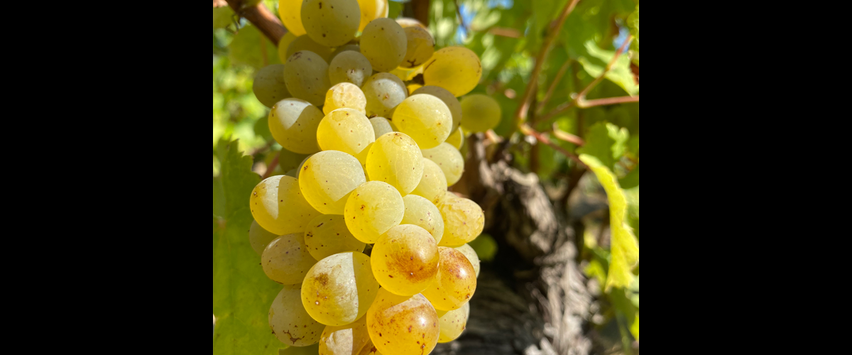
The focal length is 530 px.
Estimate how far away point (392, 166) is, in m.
0.12
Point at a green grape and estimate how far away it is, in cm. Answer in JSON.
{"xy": [339, 289], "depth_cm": 10.6}
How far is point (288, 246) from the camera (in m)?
0.12
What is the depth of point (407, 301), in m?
0.11
